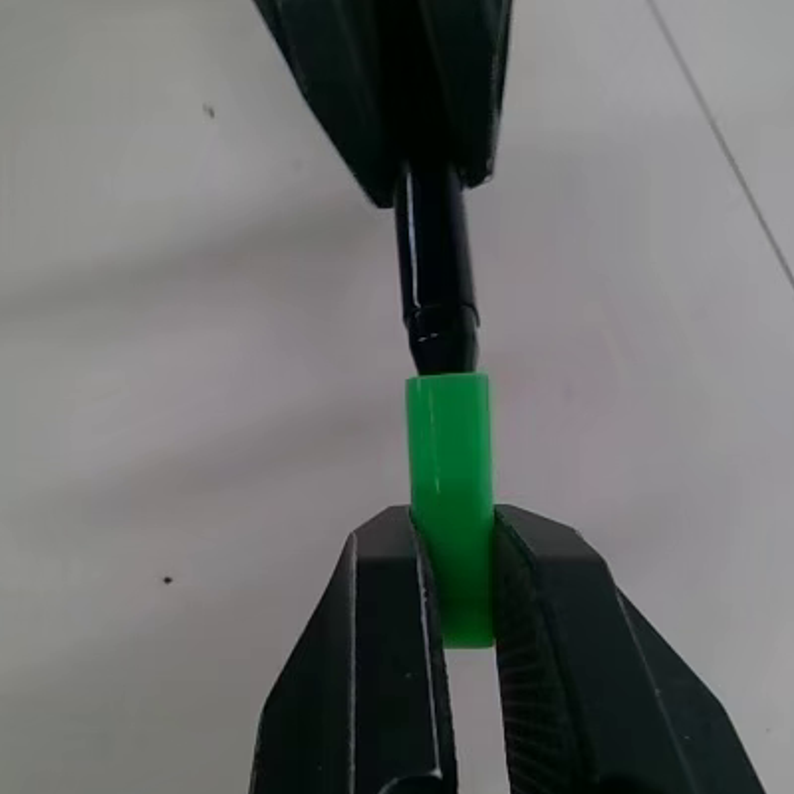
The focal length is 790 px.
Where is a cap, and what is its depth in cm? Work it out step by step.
Pixel: (449, 483)
Edges: (447, 375), (458, 648)
Apparent size = √((458 - 447)² + (648 - 375)²) = 273 px
Physical size ≈ 3.4 cm
Depth = focal length · physical size / apparent size = 790 · 3.4 / 273 = 9.8 cm
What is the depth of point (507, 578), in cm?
8.5
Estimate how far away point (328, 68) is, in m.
0.099
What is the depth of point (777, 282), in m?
0.274
